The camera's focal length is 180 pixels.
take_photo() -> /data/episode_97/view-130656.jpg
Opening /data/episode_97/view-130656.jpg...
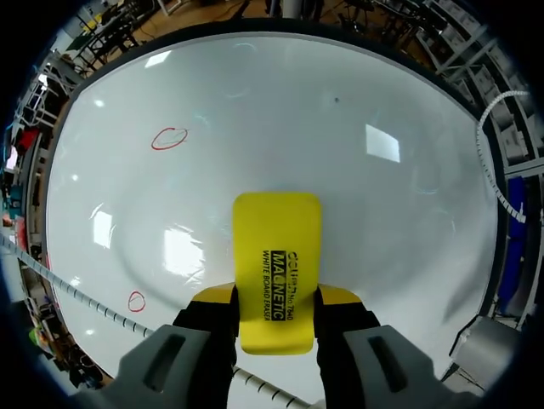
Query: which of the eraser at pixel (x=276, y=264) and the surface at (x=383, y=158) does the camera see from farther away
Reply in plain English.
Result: Looks like the surface at (x=383, y=158).
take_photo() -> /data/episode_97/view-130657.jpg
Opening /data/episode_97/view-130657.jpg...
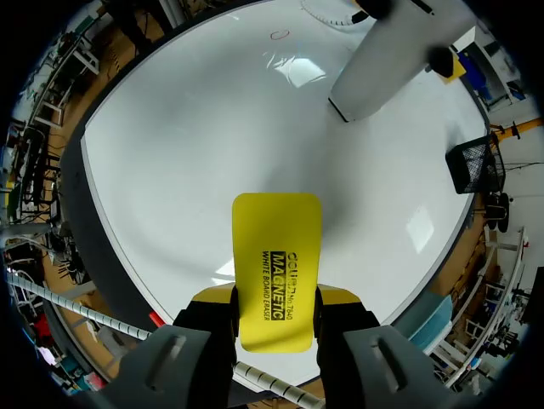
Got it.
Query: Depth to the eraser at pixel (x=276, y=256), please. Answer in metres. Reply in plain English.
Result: About 0.088 m from the camera.
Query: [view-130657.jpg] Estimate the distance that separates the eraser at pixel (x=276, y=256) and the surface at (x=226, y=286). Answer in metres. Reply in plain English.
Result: Somewhere around 0.035 m.
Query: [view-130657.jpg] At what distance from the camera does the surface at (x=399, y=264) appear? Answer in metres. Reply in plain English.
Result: 0.178 m.
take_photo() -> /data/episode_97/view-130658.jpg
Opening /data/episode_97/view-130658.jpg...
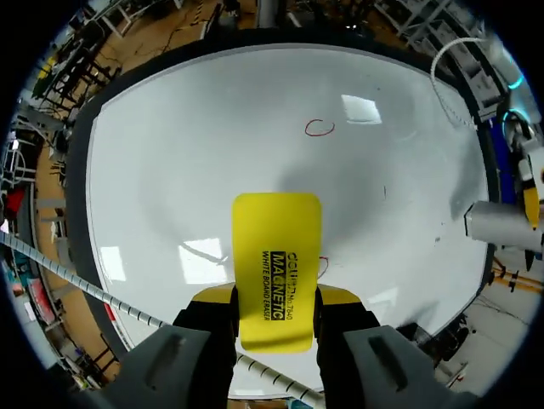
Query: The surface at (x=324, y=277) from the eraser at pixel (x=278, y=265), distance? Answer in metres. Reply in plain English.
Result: I'd say 0.126 m.
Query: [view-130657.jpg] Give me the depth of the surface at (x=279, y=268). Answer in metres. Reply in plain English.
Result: 0.088 m or so.
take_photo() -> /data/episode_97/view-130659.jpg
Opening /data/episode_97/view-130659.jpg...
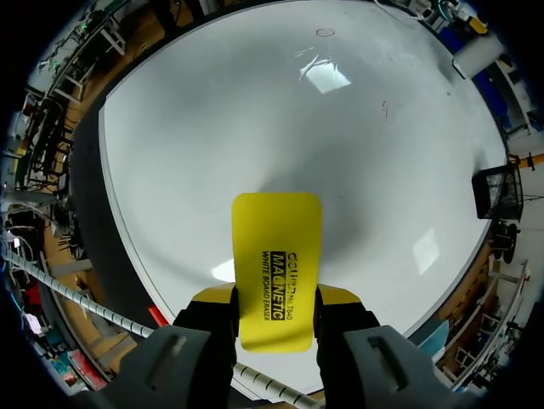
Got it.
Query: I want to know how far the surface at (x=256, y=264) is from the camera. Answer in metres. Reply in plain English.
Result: The surface at (x=256, y=264) sits about 0.087 m away.
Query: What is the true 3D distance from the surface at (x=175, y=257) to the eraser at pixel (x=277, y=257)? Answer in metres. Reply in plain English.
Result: Best guess: 0.125 m.
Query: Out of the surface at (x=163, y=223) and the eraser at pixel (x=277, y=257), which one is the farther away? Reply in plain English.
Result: The surface at (x=163, y=223), it's more distant.
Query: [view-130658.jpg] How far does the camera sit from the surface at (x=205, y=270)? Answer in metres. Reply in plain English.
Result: About 0.184 m from the camera.
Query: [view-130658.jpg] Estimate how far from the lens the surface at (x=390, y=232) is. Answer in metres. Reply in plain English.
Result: Approximately 0.194 m.
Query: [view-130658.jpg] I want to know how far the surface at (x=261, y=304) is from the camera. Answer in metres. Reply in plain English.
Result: I'd say 0.089 m.
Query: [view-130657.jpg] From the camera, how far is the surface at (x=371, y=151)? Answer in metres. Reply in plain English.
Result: Roughly 0.179 m.
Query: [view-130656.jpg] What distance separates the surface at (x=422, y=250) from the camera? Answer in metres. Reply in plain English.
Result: Its depth is about 0.122 m.
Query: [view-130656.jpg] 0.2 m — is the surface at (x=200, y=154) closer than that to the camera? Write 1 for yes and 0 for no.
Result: 1
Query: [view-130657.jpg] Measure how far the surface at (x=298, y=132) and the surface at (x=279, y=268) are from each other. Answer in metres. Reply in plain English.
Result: Around 0.143 m, point to point.
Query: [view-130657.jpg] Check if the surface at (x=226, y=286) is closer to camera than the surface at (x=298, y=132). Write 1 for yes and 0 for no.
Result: 1
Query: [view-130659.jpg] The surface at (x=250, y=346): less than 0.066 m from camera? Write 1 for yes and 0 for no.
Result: 0
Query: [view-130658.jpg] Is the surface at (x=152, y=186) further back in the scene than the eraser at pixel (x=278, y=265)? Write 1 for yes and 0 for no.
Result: 1
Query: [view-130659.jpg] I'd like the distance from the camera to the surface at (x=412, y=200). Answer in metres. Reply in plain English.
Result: Around 0.154 m.
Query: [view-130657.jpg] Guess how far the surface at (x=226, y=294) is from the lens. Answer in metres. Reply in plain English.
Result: Roughly 0.083 m from the viewpoint.
